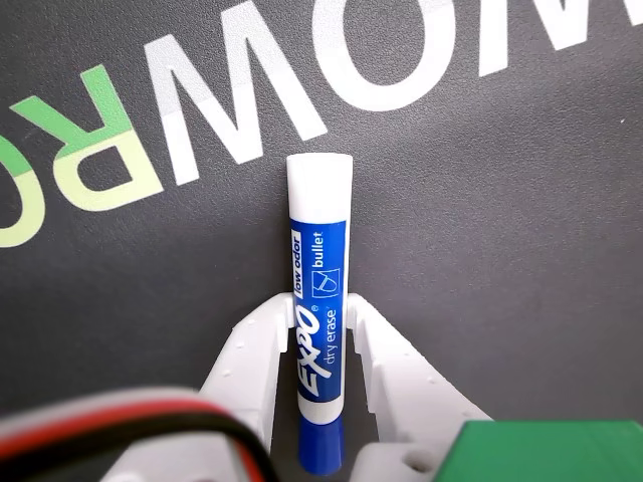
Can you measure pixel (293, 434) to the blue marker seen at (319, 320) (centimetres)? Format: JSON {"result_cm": 6.9}
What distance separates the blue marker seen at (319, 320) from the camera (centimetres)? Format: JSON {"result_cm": 11.1}
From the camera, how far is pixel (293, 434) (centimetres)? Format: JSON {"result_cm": 14.9}
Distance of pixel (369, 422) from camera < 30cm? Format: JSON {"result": true}
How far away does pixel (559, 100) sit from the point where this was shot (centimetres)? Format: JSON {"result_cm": 10.1}
